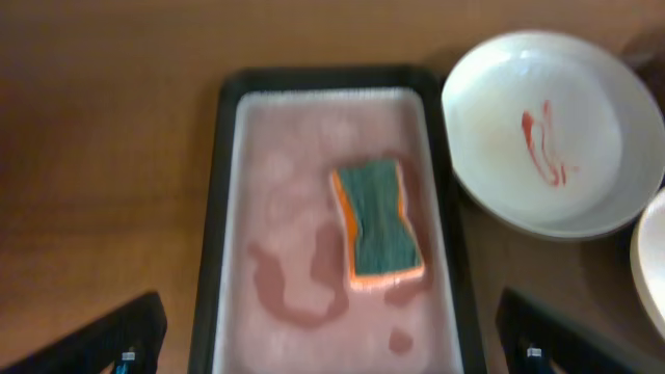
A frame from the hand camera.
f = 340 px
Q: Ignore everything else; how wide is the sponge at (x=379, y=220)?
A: Roughly 5.2 cm.
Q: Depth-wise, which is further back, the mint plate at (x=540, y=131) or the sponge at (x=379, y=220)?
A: My answer is the mint plate.
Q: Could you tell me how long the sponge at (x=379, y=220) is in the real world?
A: Looks like 9.7 cm.
